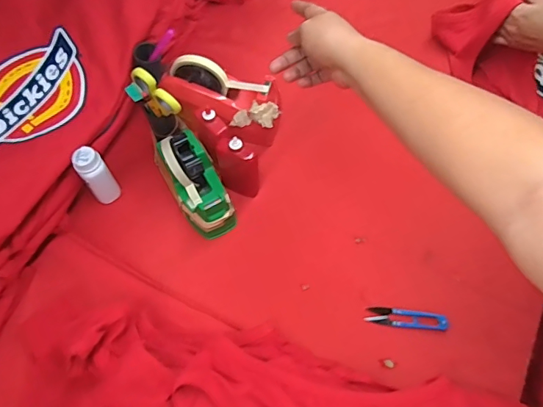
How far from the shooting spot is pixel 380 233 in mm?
654

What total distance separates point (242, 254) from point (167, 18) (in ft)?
1.27

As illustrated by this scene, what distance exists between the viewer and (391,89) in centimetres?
42.0

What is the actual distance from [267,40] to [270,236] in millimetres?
412

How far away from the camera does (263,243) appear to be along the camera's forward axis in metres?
0.67

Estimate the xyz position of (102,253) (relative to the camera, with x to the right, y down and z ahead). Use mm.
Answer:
(-244, 73, 661)

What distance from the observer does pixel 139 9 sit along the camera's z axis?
2.265 ft

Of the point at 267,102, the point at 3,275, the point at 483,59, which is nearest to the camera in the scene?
the point at 3,275

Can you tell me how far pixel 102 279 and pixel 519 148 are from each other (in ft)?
1.74

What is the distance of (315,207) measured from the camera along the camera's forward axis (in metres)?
0.69

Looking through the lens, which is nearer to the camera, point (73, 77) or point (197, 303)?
point (197, 303)

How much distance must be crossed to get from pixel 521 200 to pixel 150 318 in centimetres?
43.6

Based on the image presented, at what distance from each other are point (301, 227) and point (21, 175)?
0.39 metres

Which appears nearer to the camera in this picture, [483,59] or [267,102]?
[267,102]

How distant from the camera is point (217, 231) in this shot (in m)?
0.65

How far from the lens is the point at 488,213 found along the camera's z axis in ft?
1.13

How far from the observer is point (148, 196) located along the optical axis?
0.71 m

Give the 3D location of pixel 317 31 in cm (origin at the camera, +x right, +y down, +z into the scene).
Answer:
(5.0, -18.9, 50.7)

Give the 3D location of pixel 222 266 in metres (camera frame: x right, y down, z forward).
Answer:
(-0.070, 0.090, 0.654)

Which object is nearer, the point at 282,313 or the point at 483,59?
the point at 282,313

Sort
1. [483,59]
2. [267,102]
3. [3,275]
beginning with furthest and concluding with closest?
[483,59] > [267,102] > [3,275]

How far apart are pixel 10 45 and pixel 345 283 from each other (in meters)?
0.60

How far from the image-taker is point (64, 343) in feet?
1.73
